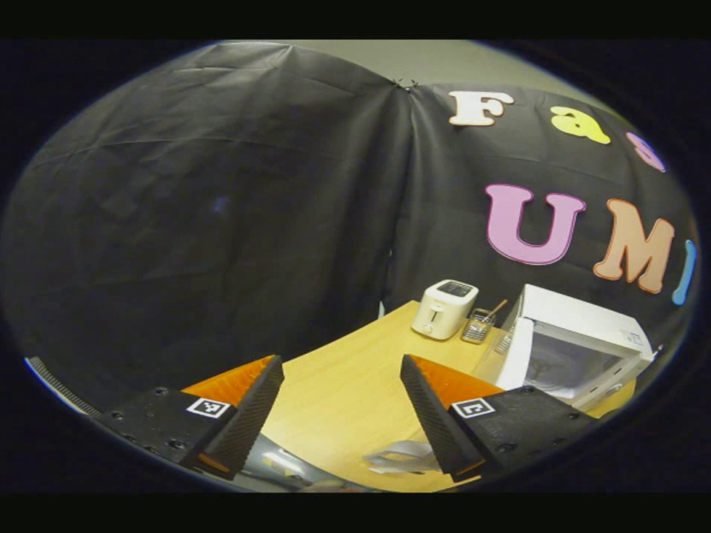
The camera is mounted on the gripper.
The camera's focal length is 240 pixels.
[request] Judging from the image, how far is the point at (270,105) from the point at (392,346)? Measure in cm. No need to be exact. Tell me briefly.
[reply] About 80 cm apart.
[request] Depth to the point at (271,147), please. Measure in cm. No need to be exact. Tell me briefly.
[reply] It's 52 cm away.
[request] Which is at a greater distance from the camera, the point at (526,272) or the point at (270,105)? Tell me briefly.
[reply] The point at (526,272), I'd say.
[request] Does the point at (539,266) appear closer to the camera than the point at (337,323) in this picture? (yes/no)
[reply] Yes
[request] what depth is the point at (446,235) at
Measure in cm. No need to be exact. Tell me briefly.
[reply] Roughly 76 cm.
